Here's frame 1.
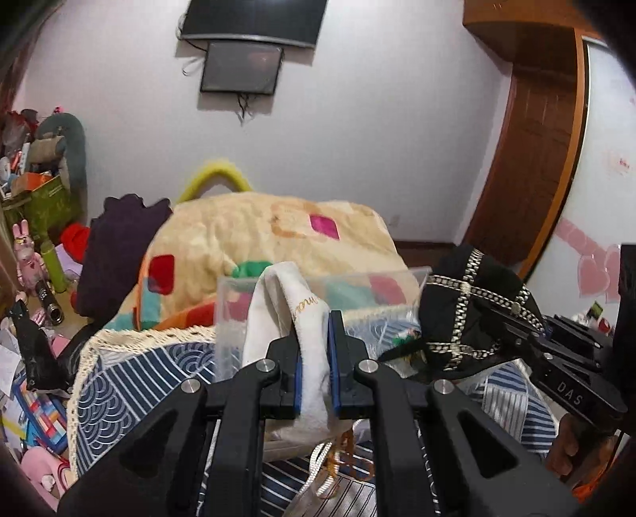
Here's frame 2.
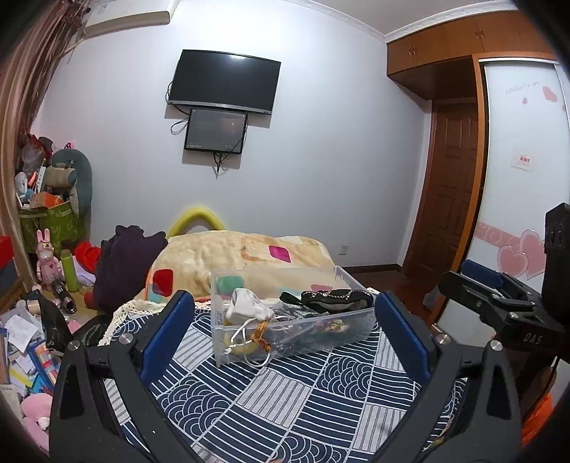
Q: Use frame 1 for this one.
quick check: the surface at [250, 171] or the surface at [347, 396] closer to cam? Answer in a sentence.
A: The surface at [347, 396] is closest.
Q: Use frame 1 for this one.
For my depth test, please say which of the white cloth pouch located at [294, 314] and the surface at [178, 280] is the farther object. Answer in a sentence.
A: The more distant is the surface at [178, 280].
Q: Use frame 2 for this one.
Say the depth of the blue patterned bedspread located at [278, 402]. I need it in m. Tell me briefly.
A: 0.203 meters from the camera.
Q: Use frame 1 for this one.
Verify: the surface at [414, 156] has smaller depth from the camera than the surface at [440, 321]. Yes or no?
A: No.
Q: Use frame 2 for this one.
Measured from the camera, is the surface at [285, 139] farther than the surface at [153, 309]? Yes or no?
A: Yes.
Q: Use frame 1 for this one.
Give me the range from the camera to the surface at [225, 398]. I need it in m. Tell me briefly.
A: 0.065 meters or so.
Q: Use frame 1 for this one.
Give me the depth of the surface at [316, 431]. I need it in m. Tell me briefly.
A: 0.079 meters, roughly.
